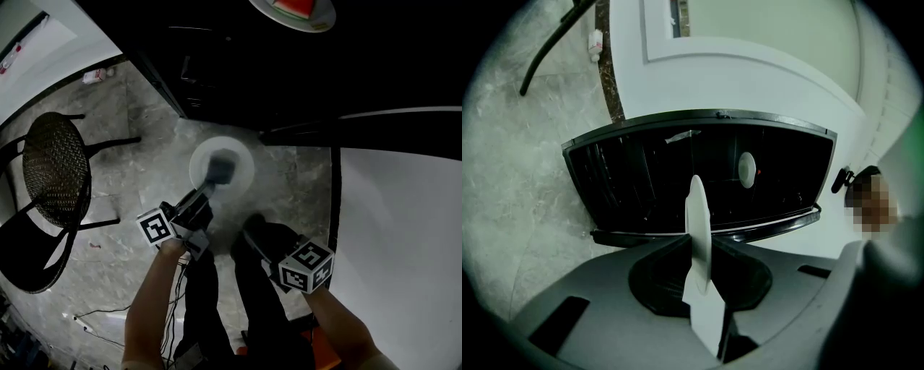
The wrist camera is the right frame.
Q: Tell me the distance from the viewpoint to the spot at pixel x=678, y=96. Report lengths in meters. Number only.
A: 0.438
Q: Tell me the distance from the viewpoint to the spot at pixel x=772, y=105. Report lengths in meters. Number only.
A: 0.453
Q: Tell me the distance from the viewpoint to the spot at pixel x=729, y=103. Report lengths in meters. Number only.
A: 0.462
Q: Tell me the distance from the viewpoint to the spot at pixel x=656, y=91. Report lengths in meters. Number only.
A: 0.417
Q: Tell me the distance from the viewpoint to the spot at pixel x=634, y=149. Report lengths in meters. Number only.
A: 0.390
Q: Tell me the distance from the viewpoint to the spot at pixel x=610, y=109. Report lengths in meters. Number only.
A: 0.446
